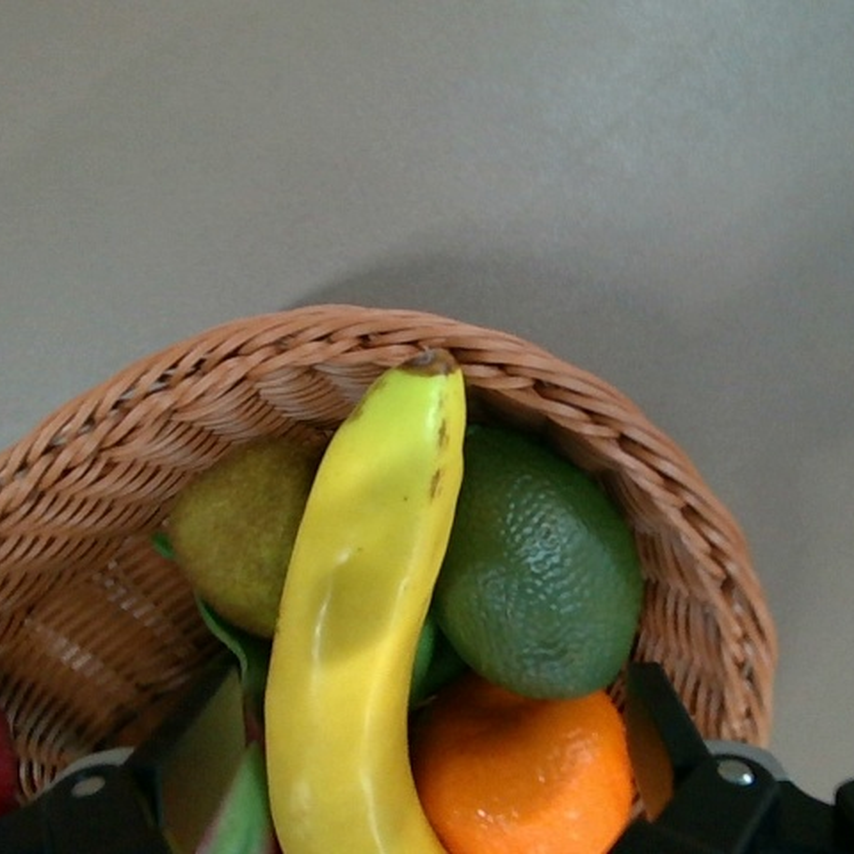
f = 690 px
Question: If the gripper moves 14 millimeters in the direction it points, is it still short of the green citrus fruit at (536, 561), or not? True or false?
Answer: True.

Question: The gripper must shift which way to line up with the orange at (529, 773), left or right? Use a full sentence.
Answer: With respect to the fingers, the orange at (529, 773) is located on the right.

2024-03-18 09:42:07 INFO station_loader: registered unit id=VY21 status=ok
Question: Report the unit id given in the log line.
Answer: The unit id is VY21.

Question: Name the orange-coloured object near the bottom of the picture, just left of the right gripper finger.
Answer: an orange or mandarin

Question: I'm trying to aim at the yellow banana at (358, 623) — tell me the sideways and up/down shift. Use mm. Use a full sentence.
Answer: Aligning the claw with the yellow banana at (358, 623) in the end effector's frame takes 19 millimeters left and 11 millimeters up.

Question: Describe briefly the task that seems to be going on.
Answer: handling fruit in a basket

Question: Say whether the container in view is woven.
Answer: yes, it is woven

